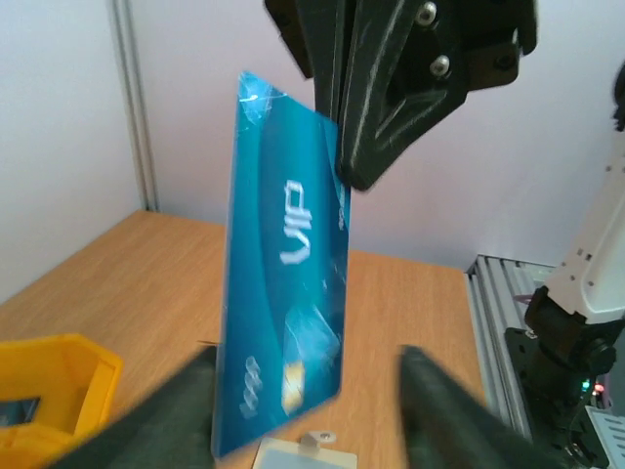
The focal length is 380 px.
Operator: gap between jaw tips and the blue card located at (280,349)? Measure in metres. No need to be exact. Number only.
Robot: 0.01
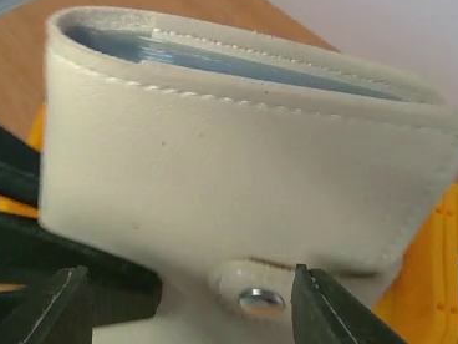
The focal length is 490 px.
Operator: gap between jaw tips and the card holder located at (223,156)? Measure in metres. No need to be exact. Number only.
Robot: 0.03
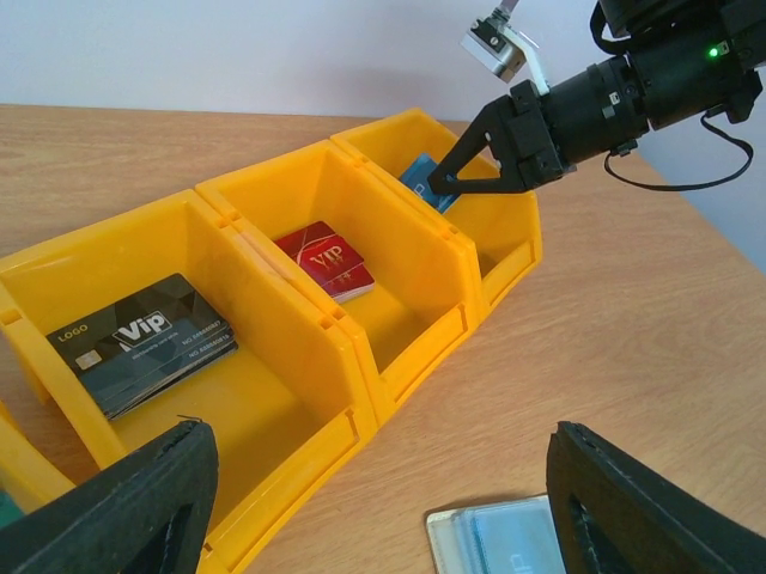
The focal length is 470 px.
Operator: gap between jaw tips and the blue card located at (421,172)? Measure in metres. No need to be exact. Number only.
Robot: 0.33
